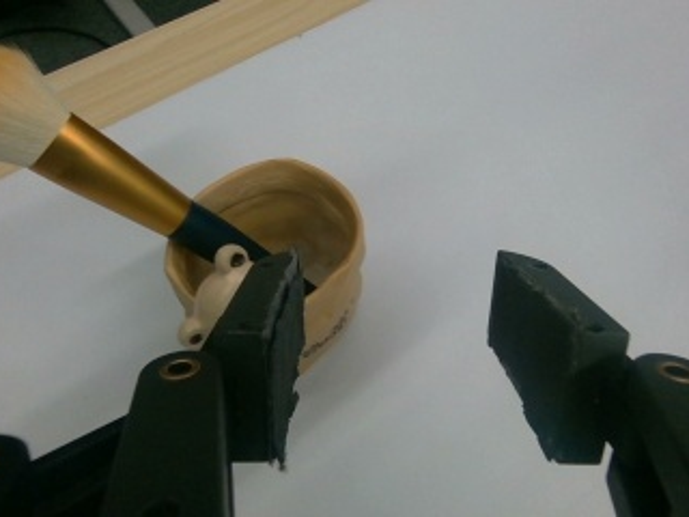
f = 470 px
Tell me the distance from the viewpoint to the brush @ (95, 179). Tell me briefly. Around 14.8 cm.
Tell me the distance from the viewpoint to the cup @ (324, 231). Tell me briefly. Around 21.9 cm.
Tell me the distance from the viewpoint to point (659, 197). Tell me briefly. Around 29.2 cm.
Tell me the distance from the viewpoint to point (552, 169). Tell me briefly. Around 29.9 cm.
